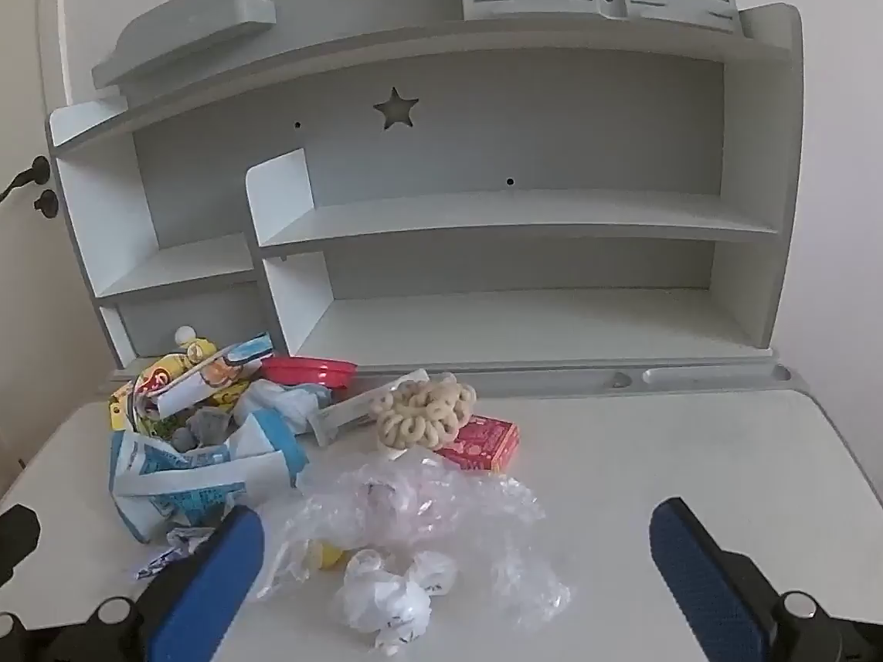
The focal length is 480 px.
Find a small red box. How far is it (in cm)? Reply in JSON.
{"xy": [484, 444], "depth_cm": 30.8}
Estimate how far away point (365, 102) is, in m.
0.450
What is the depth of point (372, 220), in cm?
42.3
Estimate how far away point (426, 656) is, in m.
0.206
